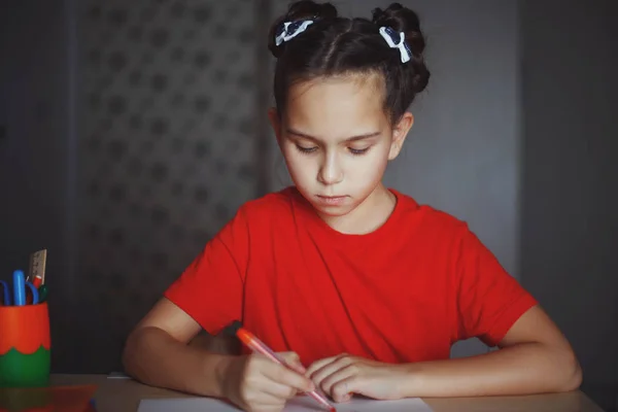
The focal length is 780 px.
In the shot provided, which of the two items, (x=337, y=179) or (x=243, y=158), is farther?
(x=243, y=158)

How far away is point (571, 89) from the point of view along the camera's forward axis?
2570 mm

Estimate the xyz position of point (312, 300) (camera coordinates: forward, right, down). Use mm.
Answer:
(1296, 6, 157)

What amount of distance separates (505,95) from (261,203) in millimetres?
1520

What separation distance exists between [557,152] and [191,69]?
1264 mm

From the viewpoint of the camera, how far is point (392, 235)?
130 centimetres

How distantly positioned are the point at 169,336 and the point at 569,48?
6.28 feet

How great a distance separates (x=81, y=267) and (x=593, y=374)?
69.2 inches

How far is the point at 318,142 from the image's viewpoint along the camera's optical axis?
3.54 feet

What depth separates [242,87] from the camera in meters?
2.66

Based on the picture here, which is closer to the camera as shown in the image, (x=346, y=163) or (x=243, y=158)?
(x=346, y=163)

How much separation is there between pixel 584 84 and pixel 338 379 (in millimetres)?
1909

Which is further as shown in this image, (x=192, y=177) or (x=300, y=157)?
(x=192, y=177)

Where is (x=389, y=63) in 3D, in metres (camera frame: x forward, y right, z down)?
(1.18, 0.12, -0.22)

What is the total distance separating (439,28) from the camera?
8.63 ft

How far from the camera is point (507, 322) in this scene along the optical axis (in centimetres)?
115

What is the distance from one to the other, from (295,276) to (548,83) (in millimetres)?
1622

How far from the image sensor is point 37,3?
8.72 ft

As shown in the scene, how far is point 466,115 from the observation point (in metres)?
2.66

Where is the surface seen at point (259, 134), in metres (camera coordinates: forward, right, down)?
(2.67, -0.17, -0.24)

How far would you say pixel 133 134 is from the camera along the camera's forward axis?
8.80 feet
